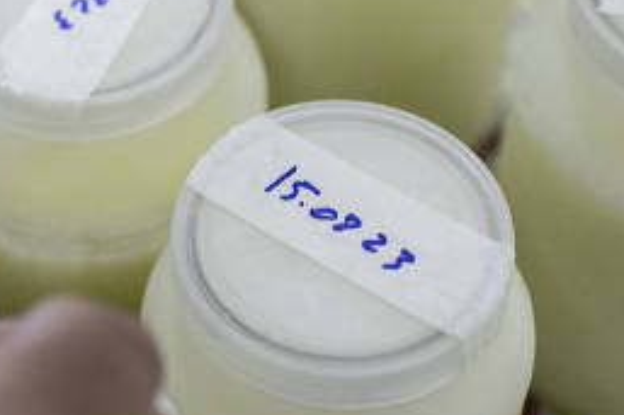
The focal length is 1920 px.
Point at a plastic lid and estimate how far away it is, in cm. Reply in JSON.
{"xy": [316, 299], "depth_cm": 39.2}
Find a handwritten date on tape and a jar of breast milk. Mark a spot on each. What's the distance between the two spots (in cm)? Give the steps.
Handwritten date on tape: at (353, 224), depth ≈ 40.2 cm
Jar of breast milk: at (348, 374), depth ≈ 37.7 cm
Difference across the image ≈ 2.9 cm
Depth difference = 40.2 - 37.7 = 2.5 cm
Distance = √(difference across the image² + depth difference²) = √(2.9² + 2.5²) = 3.8 cm
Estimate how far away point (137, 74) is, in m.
0.43
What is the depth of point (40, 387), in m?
0.30
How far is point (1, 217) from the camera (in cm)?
44.7
